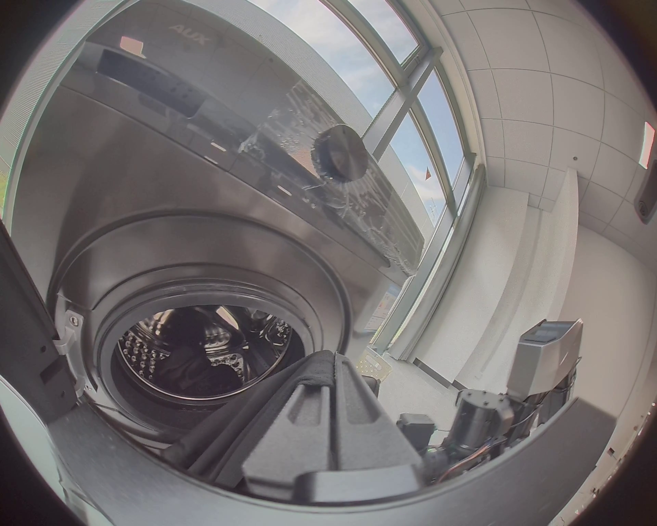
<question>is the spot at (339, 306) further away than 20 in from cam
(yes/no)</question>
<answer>No.</answer>
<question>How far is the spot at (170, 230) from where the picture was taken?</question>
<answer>4.5 in.</answer>
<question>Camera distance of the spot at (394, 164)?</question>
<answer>44.9 in.</answer>
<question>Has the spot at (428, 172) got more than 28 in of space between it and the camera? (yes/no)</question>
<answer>Yes.</answer>
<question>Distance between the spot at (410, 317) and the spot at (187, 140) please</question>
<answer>88.8 in.</answer>
